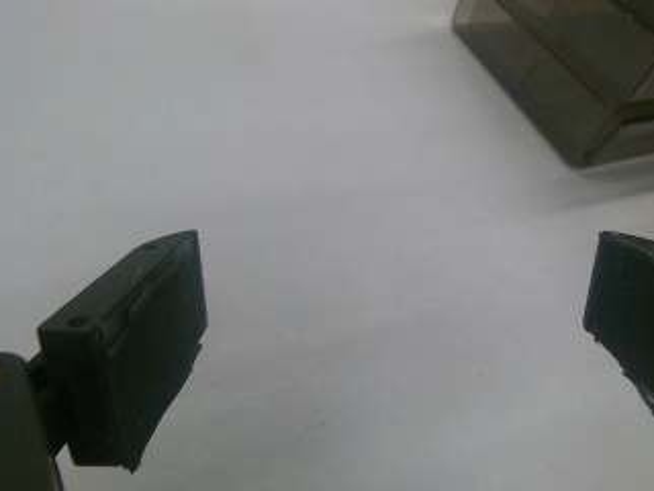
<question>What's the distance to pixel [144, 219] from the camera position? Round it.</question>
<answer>Around 18 centimeters.</answer>
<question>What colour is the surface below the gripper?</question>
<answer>White or pale grey</answer>
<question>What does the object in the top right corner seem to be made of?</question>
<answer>It seems to be made of see-through tinted plastic.</answer>
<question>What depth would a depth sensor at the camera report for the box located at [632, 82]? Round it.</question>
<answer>Around 18 centimeters.</answer>
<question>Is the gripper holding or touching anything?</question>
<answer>No, its jaws are open with nothing between them.</answer>
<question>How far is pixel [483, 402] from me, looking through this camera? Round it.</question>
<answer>Around 15 centimeters.</answer>
